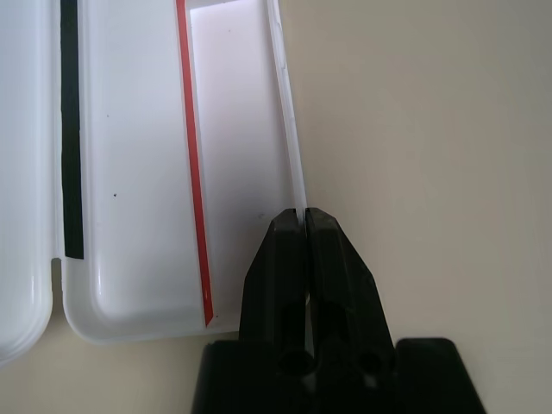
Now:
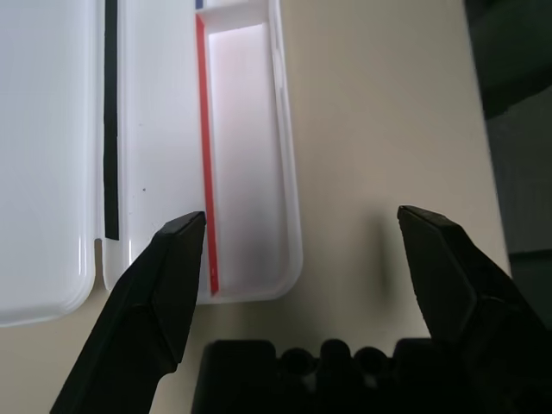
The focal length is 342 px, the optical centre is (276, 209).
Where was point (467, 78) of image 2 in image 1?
out of view
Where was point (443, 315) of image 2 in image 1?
on the gripper
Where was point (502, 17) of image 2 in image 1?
out of view
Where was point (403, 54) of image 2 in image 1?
out of view
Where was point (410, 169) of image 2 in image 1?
out of view
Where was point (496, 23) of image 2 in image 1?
out of view
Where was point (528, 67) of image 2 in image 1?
out of view
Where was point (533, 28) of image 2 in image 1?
out of view
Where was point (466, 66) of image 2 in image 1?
out of view
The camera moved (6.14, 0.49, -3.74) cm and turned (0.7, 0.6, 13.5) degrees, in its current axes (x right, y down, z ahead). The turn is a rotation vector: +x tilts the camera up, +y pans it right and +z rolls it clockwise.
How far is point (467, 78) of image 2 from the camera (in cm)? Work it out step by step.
In image 1: out of view, so can't triangulate
Estimated depth: about 15.4 cm
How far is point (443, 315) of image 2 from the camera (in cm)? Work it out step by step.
In image 1: it moves with the camera, so can't triangulate
Estimated depth: about 9.0 cm
